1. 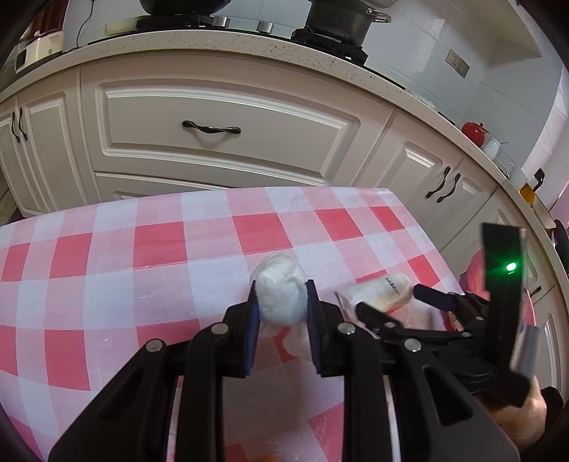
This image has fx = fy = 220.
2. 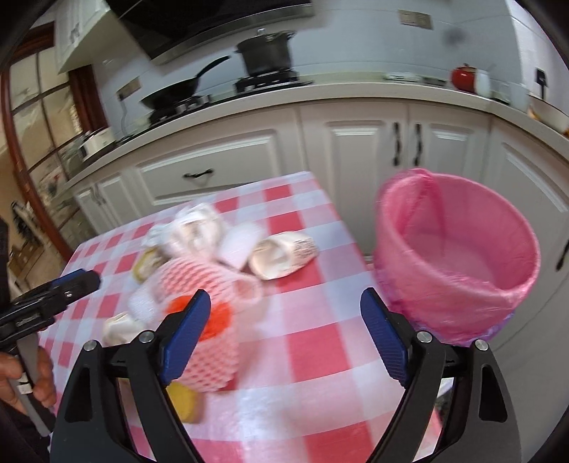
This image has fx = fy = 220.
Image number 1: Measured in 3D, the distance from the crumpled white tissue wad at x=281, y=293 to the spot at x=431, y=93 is 1.263m.
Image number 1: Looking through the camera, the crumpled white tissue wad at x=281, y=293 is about 0.109m away.
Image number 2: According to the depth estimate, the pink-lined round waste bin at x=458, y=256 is 0.319m from the camera.
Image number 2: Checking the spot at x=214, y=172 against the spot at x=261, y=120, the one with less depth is the spot at x=261, y=120.
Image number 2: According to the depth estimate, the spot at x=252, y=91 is 0.622m from the camera.
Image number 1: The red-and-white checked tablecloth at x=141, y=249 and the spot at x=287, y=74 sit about 0.371m from each other.
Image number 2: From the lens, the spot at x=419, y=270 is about 0.166m away.
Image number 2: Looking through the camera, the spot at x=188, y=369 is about 0.138m away.
